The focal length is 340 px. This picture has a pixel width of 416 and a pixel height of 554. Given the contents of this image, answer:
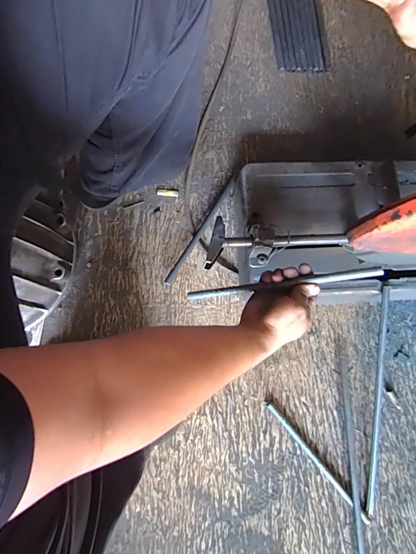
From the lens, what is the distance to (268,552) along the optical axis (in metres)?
0.57

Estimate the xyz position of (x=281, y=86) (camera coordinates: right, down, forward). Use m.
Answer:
(0.157, -0.407, 0.736)

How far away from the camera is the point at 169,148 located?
1.861 feet

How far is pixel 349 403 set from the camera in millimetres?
623

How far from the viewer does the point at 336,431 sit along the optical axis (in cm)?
61.5

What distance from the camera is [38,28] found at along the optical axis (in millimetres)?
299

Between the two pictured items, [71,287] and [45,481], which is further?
[71,287]

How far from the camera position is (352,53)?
29.76 inches

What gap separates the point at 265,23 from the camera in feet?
2.48

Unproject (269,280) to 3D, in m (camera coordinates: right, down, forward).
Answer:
(0.085, 0.004, 0.475)

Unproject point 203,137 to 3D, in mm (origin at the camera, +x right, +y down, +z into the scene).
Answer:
(-10, -285, 706)

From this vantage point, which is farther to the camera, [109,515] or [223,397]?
[223,397]

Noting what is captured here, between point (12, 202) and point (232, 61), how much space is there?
59.1 cm

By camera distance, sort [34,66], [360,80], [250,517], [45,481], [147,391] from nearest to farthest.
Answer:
1. [45,481]
2. [147,391]
3. [34,66]
4. [250,517]
5. [360,80]

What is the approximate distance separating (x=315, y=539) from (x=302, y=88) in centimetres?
86.0

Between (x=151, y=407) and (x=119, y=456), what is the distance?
42 mm

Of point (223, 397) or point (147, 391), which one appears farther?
point (223, 397)

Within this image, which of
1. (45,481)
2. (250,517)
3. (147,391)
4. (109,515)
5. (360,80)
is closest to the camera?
(45,481)

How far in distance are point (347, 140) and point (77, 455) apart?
0.74 metres

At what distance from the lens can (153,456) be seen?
0.59 meters

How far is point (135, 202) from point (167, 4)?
1.277ft

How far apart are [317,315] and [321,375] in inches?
4.33

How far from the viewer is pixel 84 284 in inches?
25.26
